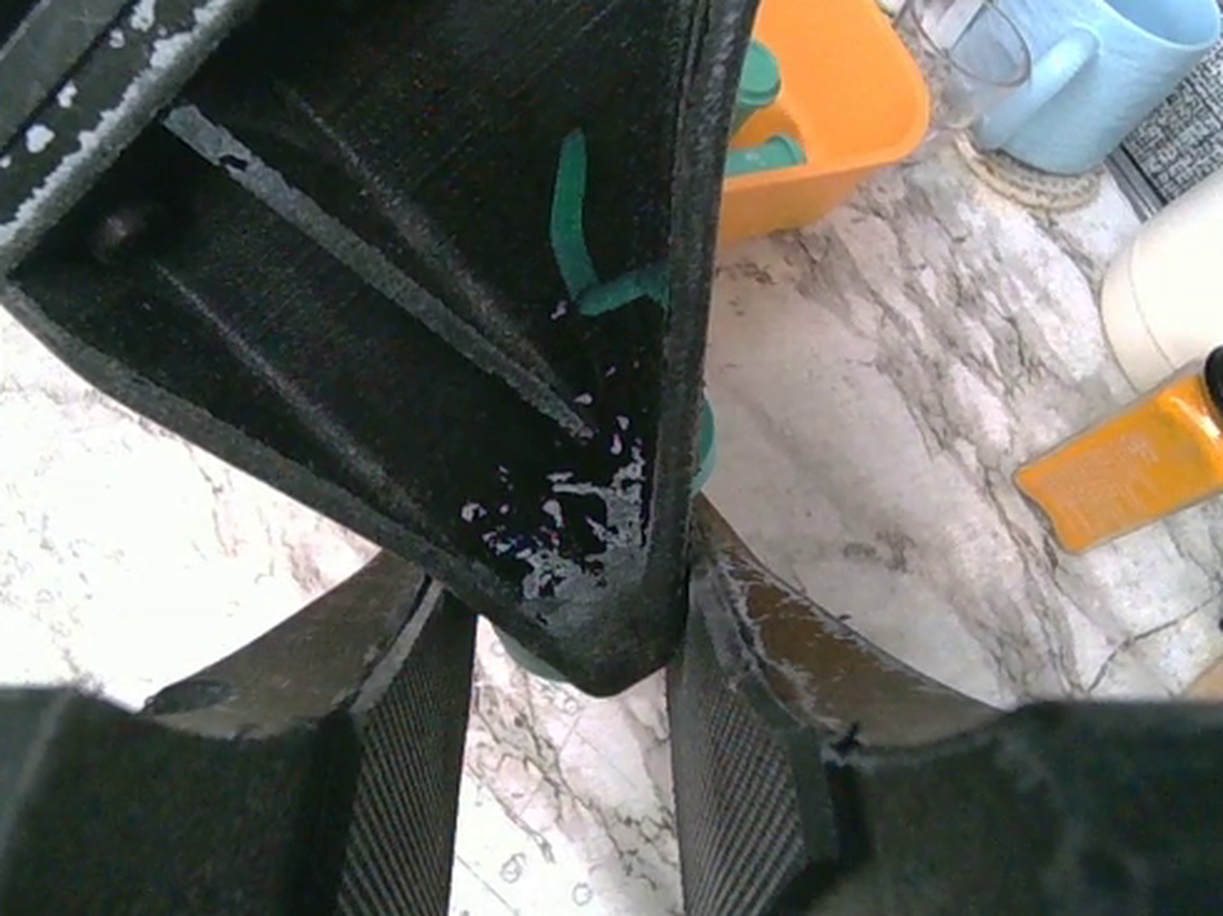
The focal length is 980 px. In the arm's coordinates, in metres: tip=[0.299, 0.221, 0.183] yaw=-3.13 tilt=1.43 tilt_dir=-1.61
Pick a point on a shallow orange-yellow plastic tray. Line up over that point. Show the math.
Shallow orange-yellow plastic tray: pixel (857, 108)
Spot straight below the gripper: (380, 749)
Offset right in the image ≈ 0.170 m
Offset up in the image ≈ 0.272 m
Image right, in the arm's axes = (cos(yaw), sin(yaw)) = (cos(-3.13), sin(-3.13)) = (-1.000, -0.012)
Image up, in the arm's axes = (-sin(yaw), cos(yaw)) = (0.012, -1.000)
Move = offset right · image right + offset up · image up = 0.170 · (-1.000, -0.012) + 0.272 · (0.012, -1.000) = (-0.167, -0.274) m
Target = tip + move = (0.299, 0.221) + (-0.167, -0.274) = (0.132, -0.053) m
Distance to move = √((-0.167)² + (-0.274)²) = 0.321 m
Lined up already (within 0.02 m)? 0.321 ≥ 0.02, so no
